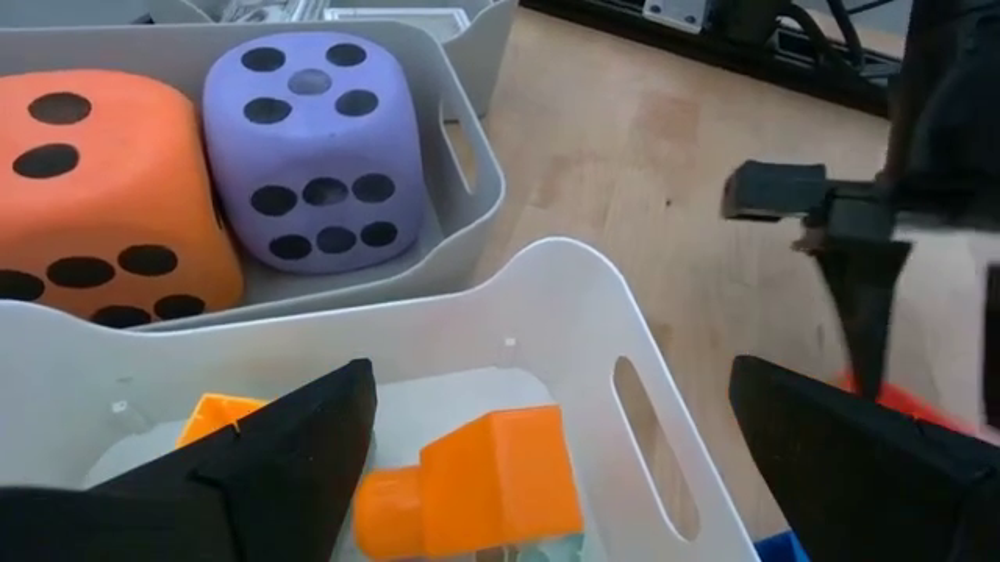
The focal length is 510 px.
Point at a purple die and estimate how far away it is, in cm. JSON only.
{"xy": [310, 116], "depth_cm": 18.9}
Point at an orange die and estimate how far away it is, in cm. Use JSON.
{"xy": [116, 248], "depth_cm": 16.2}
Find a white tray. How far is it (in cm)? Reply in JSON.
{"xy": [511, 344], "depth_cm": 21.3}
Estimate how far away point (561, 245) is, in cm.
17.0
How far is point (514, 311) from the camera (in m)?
0.195
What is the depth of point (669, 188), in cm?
32.1
